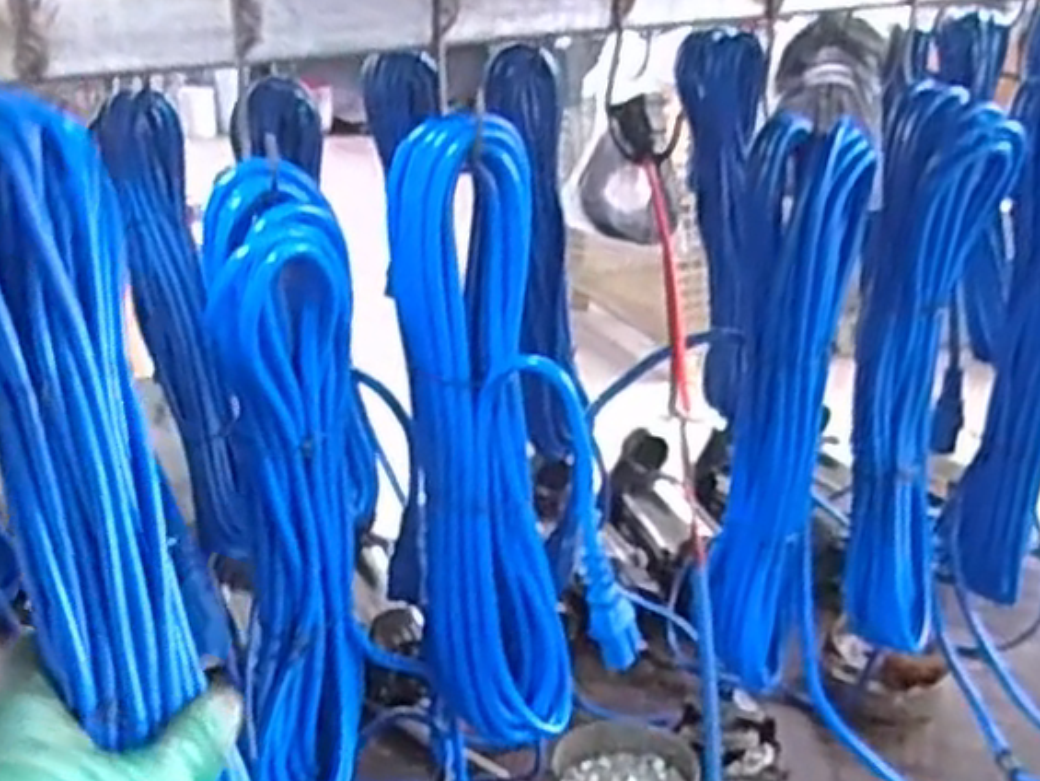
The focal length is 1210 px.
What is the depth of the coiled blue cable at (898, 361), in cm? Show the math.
Opposite edges: (962, 87), (884, 650)
Actual span ~ 34.4 cm
Span in the image = sqrt((962 - 884)**2 + (650 - 87)**2) = 568 px
Depth = focal length * actual span / span in the image = 1210 * 34.4 / 568 = 73.3 cm
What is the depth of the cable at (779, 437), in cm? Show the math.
Opposite edges: (838, 120), (732, 678)
Actual span ~ 34.2 cm
Span in the image = sqrt((838 - 732)**2 + (678 - 120)**2) = 568 px
Depth = focal length * actual span / span in the image = 1210 * 34.2 / 568 = 72.9 cm
